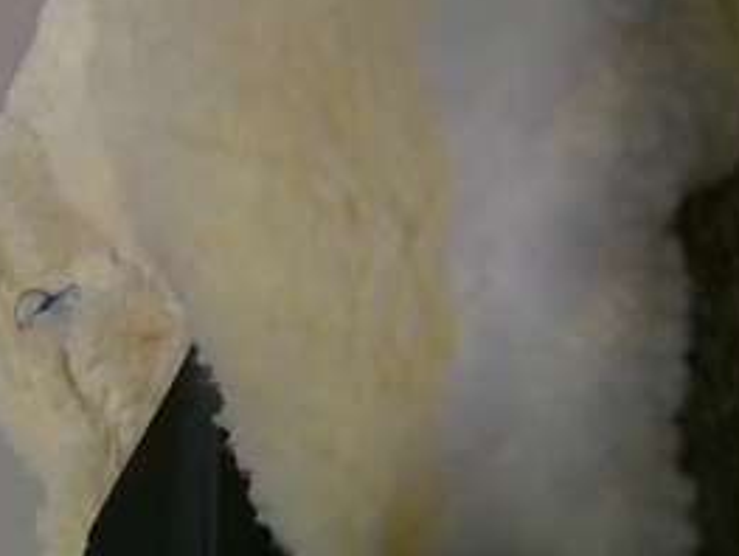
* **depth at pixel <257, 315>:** 6.0 cm
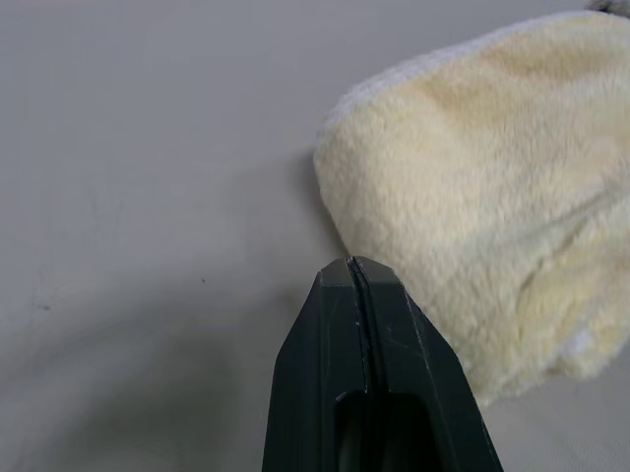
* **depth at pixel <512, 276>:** 10.5 cm
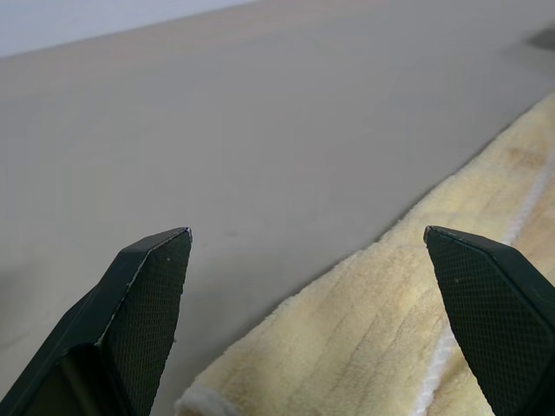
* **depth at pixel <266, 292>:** 18.5 cm
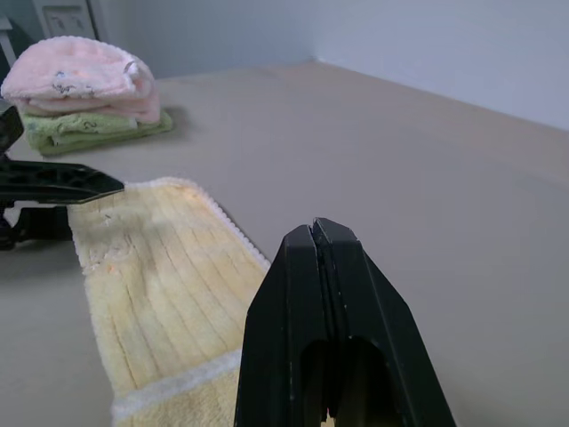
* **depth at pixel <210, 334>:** 20.1 cm
